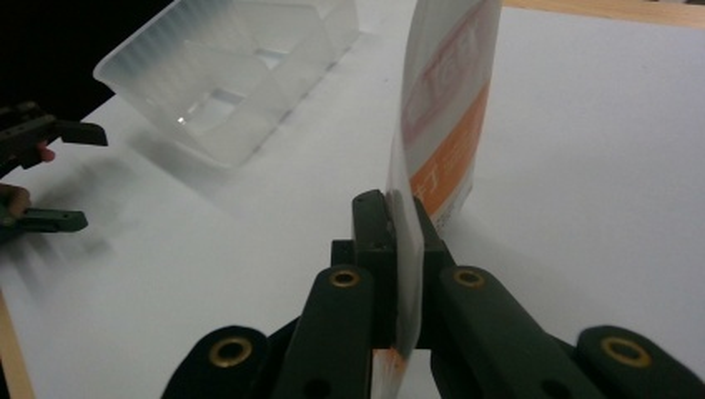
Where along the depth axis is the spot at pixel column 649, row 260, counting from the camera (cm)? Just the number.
19.5
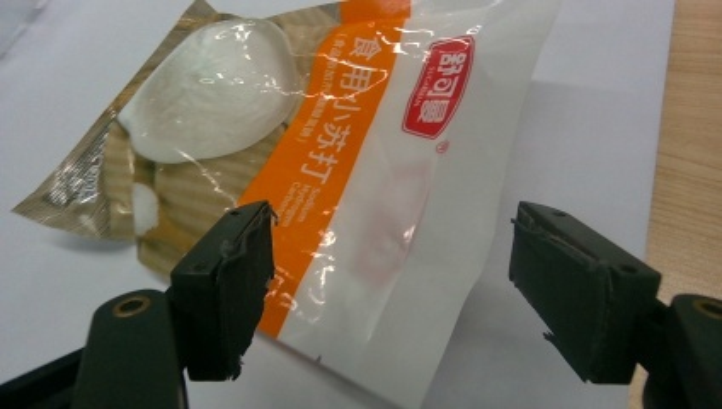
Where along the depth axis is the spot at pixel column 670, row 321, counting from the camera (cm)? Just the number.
6.1
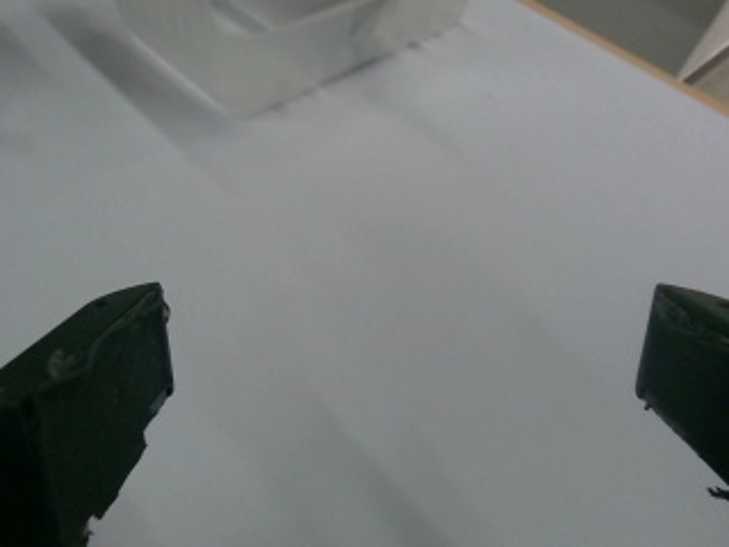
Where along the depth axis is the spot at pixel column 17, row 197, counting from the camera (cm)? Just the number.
22.4
